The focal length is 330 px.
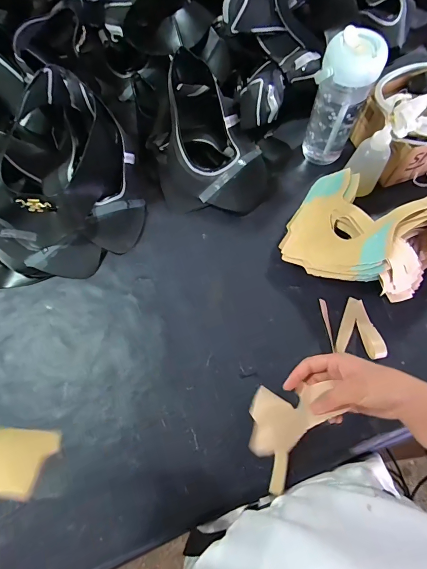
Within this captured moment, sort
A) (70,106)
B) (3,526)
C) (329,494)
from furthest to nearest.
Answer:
1. (70,106)
2. (3,526)
3. (329,494)

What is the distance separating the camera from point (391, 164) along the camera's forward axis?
1.931ft

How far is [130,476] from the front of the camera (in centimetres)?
48.1

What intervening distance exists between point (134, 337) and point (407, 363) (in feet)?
1.434

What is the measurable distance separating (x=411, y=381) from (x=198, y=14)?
77.1 centimetres

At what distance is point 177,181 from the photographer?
0.606 m

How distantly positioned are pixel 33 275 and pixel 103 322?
0.155m

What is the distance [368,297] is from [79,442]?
0.512m

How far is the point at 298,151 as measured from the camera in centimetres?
69.5

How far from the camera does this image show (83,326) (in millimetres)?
561

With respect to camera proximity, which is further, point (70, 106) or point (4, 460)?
point (70, 106)

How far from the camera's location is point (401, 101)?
0.468m

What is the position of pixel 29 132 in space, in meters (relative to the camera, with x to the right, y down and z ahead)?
(-0.335, -0.276, 0.608)

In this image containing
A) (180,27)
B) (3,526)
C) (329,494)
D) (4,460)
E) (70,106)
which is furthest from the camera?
(180,27)

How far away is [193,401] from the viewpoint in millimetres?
511

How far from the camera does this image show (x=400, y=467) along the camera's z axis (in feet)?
2.042

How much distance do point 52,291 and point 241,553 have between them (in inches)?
18.52

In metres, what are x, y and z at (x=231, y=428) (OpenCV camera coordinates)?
(0.027, 0.215, 0.497)

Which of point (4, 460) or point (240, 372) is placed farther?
point (240, 372)

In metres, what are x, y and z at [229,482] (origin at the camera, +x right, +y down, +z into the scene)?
(0.022, 0.279, 0.470)

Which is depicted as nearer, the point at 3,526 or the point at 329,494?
the point at 329,494

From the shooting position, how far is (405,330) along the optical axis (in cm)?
54.4

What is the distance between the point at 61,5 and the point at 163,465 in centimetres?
81.6
